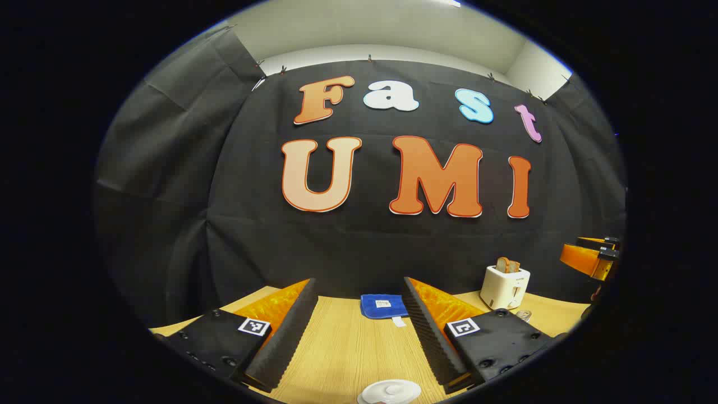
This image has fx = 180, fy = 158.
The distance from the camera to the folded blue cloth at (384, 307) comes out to 56 cm.
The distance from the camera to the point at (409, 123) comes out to 68 cm.
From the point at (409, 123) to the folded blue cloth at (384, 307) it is 84 cm.
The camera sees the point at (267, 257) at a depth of 66 cm.
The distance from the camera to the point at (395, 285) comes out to 65 cm.
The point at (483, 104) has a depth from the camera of 63 cm.
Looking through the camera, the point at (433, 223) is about 62 cm away.
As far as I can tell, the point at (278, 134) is 68 cm from the camera.
